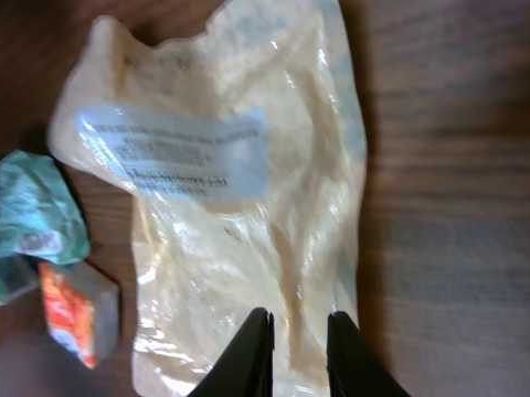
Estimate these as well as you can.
**Could you tell me how long the white barcode label at x=193, y=158 is in the real world (centimetres)? Number only.**
5.9

**4 cm wide hole, the white barcode label at x=193, y=158 pass or not
Reply YES or NO.**
YES

**distance from camera to the white barcode label at x=193, y=158 (centimetres)? Number only.**
12.7

**Tell me the distance from the viewpoint to the packet at x=210, y=120. Use centimetres. Number only.**
13.1

